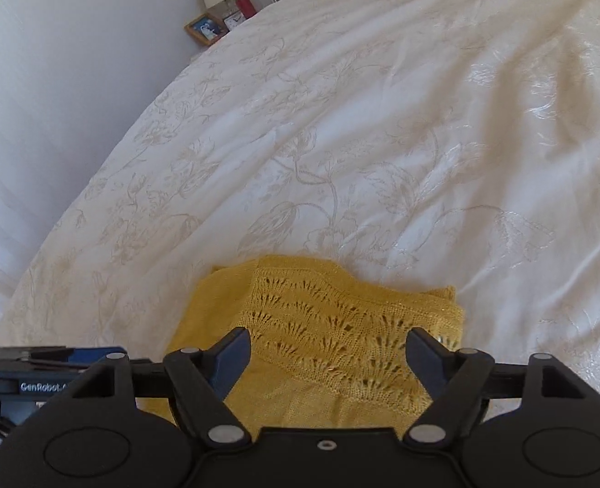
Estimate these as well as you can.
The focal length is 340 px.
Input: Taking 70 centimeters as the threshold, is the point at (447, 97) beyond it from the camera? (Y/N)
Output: N
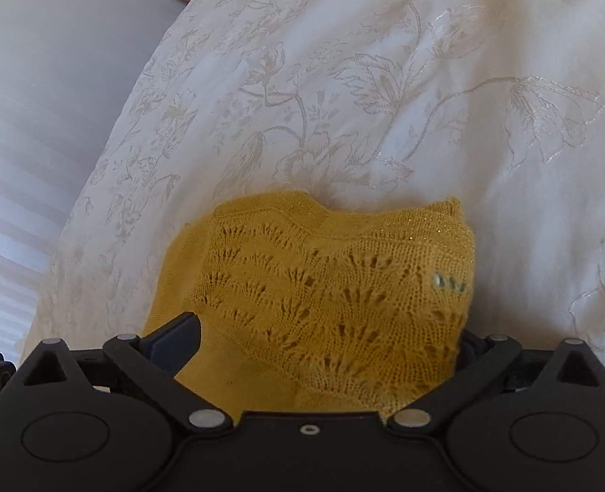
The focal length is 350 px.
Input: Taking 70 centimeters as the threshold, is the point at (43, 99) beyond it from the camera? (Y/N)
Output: Y
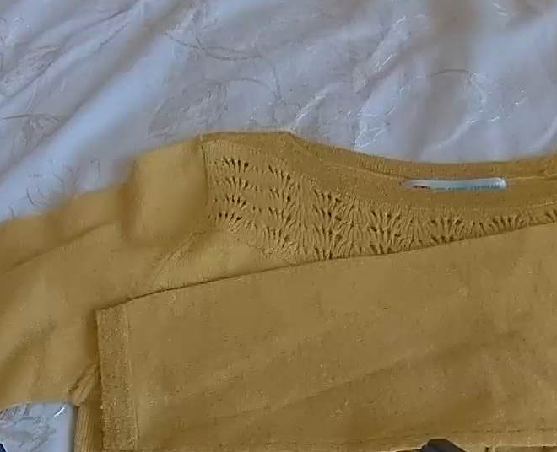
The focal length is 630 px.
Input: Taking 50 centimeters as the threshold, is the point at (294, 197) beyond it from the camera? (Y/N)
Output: N
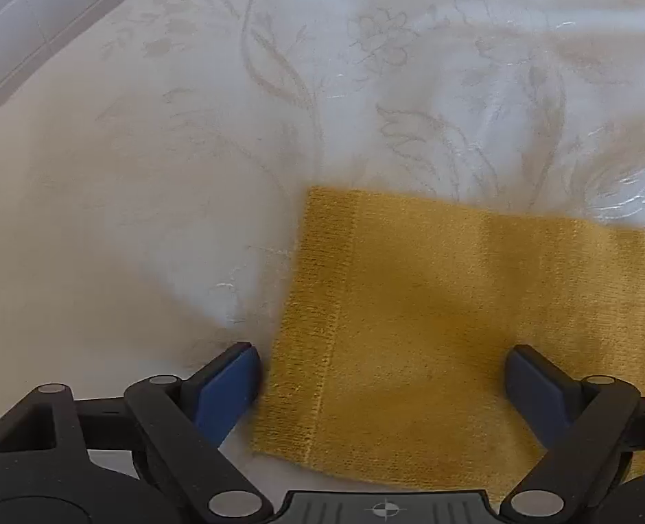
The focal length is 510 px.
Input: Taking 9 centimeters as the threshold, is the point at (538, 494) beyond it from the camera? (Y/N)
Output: N
